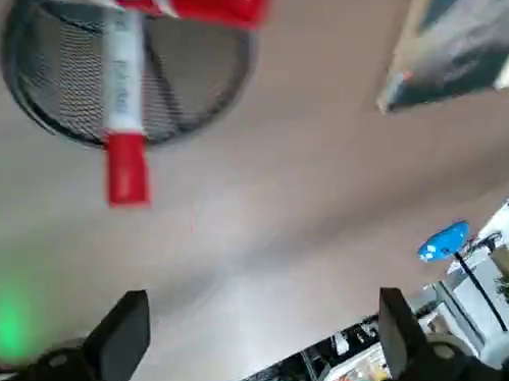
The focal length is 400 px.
Prompt: How far off are the gripper fingertips from the colourful book near (489, 9)?
Response: 33.5 cm

